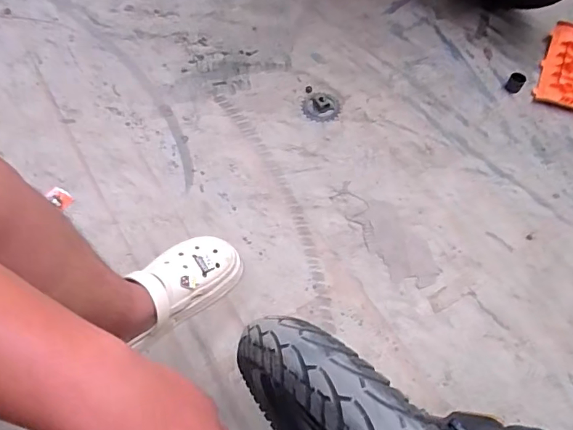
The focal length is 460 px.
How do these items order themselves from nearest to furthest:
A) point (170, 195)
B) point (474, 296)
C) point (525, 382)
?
point (525, 382)
point (474, 296)
point (170, 195)

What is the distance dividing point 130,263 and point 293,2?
2.617 ft

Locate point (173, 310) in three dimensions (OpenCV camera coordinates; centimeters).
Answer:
(-17.6, 14.8, 72.3)

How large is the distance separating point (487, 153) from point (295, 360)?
2.448ft

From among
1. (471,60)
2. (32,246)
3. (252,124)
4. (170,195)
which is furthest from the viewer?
(471,60)

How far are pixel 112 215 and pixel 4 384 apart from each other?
2.194 feet

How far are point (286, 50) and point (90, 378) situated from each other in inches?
39.05

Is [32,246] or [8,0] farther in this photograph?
[8,0]

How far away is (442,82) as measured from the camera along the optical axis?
1081mm

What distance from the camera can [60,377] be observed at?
232 millimetres

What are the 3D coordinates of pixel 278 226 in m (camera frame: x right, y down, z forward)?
(-0.014, 0.021, 0.866)

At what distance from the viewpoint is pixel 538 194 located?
91.3 cm

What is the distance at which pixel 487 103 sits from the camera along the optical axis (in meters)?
1.039

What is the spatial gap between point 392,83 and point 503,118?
25.5 cm

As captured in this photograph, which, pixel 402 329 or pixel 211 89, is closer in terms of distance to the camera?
pixel 402 329

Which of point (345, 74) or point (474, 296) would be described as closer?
point (474, 296)

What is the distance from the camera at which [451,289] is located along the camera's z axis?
812 millimetres

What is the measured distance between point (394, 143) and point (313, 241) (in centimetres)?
29.2

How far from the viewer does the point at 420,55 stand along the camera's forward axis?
1118mm

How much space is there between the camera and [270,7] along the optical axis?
1.178 m

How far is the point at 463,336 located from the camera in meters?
0.773

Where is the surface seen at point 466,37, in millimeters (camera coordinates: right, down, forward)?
(445, -439, 1148)

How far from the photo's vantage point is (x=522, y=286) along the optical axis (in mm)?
817
